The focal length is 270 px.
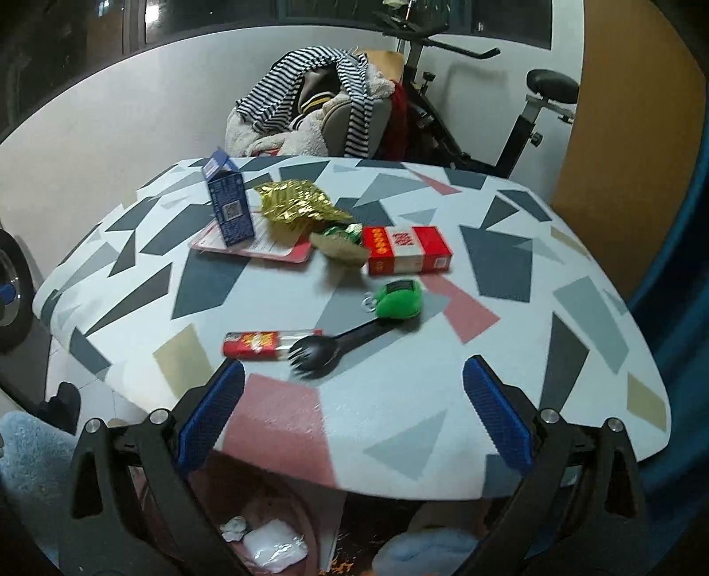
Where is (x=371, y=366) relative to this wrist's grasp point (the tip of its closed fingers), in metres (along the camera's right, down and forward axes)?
(0.011, 0.026, 0.072)

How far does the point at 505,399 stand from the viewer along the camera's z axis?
0.243ft

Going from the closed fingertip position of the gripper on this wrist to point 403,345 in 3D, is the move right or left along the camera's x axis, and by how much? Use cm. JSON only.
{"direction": "right", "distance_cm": 3.8}

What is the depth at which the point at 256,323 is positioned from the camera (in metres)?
0.230

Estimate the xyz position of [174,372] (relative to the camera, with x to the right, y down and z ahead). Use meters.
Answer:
(-0.154, 0.076, 0.187)

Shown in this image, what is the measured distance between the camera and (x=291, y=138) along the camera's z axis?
754mm

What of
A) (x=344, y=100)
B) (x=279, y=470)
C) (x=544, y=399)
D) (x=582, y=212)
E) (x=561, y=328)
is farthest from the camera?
(x=344, y=100)

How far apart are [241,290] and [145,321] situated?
0.118 meters

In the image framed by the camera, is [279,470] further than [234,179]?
No

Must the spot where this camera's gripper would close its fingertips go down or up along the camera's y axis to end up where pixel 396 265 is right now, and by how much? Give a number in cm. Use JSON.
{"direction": "up", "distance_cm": 5.5}

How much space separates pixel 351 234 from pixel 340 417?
20.0 centimetres

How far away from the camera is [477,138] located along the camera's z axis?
108.2cm

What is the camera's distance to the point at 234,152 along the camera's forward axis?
0.883 m

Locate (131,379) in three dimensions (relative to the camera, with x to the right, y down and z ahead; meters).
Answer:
(-0.206, 0.089, 0.177)

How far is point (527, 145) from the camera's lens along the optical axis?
0.893 m

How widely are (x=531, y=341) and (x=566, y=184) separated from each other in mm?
463

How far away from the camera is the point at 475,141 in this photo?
1102 mm

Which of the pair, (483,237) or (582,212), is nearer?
(483,237)

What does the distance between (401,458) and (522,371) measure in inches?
4.87

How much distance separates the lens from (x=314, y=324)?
0.231m

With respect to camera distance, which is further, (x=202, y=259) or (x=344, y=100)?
(x=344, y=100)

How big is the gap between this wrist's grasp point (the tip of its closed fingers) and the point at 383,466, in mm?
85

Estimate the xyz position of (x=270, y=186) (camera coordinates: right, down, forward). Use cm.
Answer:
(-11.6, -13.4, 34.7)

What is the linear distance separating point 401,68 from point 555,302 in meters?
0.996

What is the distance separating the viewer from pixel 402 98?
79.2cm

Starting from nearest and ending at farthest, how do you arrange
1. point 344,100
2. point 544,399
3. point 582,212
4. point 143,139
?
point 544,399 < point 582,212 < point 344,100 < point 143,139

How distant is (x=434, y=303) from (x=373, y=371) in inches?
3.62
